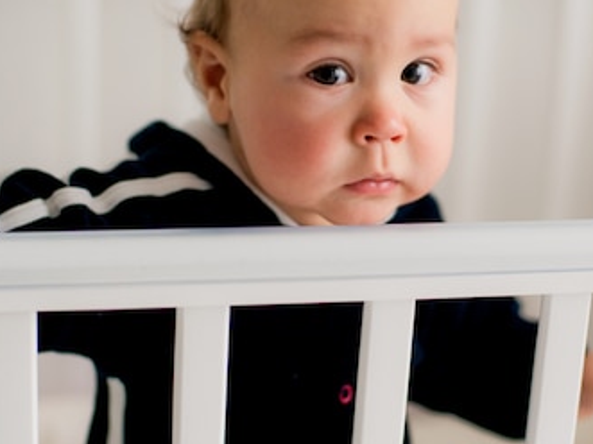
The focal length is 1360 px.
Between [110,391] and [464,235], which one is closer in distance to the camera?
[464,235]

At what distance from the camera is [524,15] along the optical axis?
1488 mm

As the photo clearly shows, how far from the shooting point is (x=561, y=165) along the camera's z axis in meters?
1.44

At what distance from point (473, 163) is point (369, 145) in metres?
0.73

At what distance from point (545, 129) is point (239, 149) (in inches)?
31.2

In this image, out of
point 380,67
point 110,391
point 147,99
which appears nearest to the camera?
point 380,67

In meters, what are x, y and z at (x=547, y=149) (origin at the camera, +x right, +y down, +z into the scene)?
(0.28, -0.08, 1.54)

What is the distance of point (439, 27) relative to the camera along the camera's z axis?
0.75 m

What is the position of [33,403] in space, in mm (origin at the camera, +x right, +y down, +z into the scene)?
(-115, 79, 600)

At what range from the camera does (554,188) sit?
145 centimetres

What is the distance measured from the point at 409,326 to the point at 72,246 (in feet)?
0.52

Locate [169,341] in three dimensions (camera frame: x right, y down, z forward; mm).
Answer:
(-76, 71, 820)

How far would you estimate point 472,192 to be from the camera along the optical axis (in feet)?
4.81

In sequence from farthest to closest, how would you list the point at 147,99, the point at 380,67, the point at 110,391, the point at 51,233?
1. the point at 147,99
2. the point at 110,391
3. the point at 380,67
4. the point at 51,233

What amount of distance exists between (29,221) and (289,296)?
0.19m

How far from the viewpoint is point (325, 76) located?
2.43ft

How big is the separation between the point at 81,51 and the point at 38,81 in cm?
11

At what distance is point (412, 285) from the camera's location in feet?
2.03

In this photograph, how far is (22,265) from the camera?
0.58m

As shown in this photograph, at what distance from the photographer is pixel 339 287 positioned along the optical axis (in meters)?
0.61

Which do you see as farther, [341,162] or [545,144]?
[545,144]

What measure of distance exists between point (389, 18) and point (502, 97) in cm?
82
